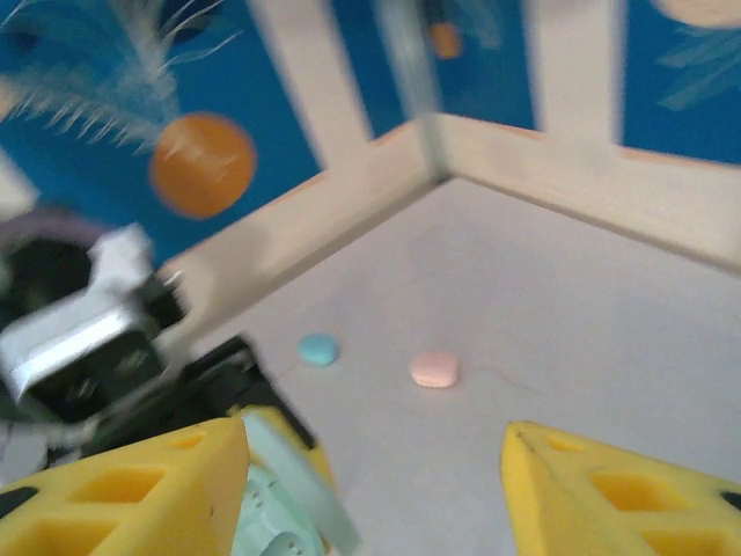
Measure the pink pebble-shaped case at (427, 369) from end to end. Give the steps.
Real size ≈ 5.8 cm
Endpoints: (410, 369), (457, 369)
Size in the image = 457 − 410 = 47 px
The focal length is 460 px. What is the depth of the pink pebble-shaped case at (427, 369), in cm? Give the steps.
Distance = focal length × real size ÷ size in the image = 460 × 5.8 ÷ 47 = 56.8 cm
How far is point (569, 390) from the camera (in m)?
0.493
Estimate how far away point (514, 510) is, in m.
0.087
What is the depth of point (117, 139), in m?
0.655
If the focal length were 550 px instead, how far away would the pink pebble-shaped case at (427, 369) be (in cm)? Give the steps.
Distance = focal length × real size ÷ size in the image = 550 × 5.8 ÷ 47 = 67.9 cm
